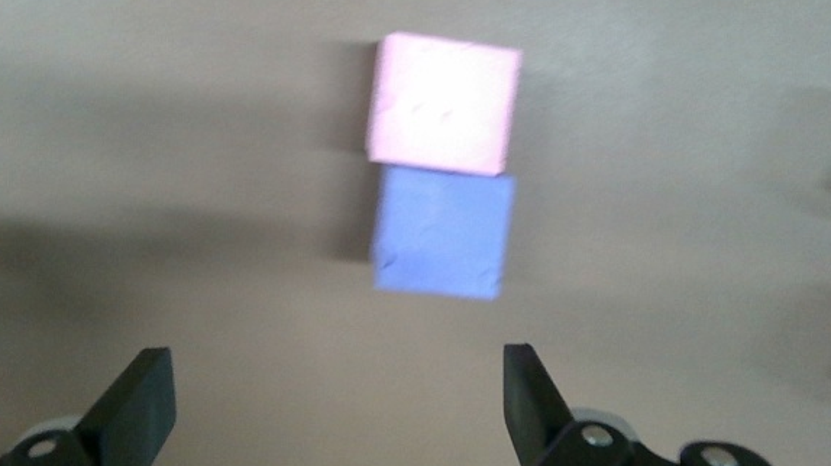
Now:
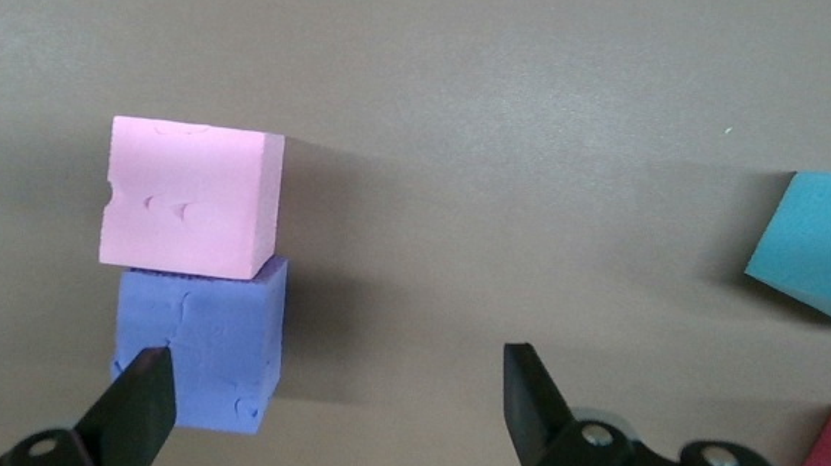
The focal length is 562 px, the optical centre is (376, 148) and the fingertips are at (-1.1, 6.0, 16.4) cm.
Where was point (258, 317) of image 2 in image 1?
[501, 206]
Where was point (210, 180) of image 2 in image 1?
[469, 91]
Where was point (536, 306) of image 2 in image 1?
[689, 208]
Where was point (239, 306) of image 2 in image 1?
[486, 197]
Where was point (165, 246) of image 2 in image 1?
[429, 147]
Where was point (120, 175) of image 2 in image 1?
[392, 85]
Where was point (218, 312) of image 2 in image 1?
[469, 202]
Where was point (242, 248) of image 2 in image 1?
[492, 149]
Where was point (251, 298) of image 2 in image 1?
[496, 191]
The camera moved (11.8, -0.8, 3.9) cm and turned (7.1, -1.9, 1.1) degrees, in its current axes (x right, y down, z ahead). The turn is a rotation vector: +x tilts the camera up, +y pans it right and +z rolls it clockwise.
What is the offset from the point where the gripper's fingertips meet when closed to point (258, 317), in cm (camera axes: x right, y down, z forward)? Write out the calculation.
In image 1: (501, 206)
Lens distortion: small
With the camera's turn undone = (501, 206) rotated by (-7.1, 1.9, -1.1) degrees = (525, 276)
Shift in x = 525 - 258 = 267 px
Pixels from centre = 525 - 376 = 149 px
Depth = (focal length × move right - pixels from centre × move ahead) / shift = (562 × 11.8 - 149 × 3.9) / 267 = (6631.6 - 581.1) / 267 = 6050.5 / 267 = 22.7 cm
Right of the camera = (x - centre x) × depth / focal length = (258 - 376) × 22.7 / 562 = -4.8 cm
Down from the camera = (y - centre y) × depth / focal length = (317 - 148) × 22.7 / 562 = 6.8 cm
From the fingertips = (right, down, depth) - fingertips = (-4.8, 6.8, 22.7) - (-1.1, 6.0, 16.4) = (-3.7, 0.8, 6.3) cm
Would closing now pinch that exact spot? no
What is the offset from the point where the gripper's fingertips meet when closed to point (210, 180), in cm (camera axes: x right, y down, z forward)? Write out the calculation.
In image 1: (469, 91)
Lens distortion: small
With the camera's turn undone = (469, 91) rotated by (-7.1, 1.9, -1.1) degrees = (487, 159)
Shift in x = 487 - 210 = 277 px
Pixels from centre = 487 - 376 = 111 px
Depth = (focal length × move right - pixels from centre × move ahead) / shift = (562 × 11.8 - 111 × 3.9) / 277 = (6631.6 - 432.9) / 277 = 6198.7 / 277 = 22.4 cm
Right of the camera = (x - centre x) × depth / focal length = (210 - 376) × 22.4 / 562 = -6.6 cm
Down from the camera = (y - centre y) × depth / focal length = (180 - 148) × 22.4 / 562 = 1.3 cm
From the fingertips = (right, down, depth) - fingertips = (-6.6, 1.3, 22.4) - (-1.1, 6.0, 16.4) = (-5.5, -4.7, 6.0) cm
Would closing now pinch that exact spot? no
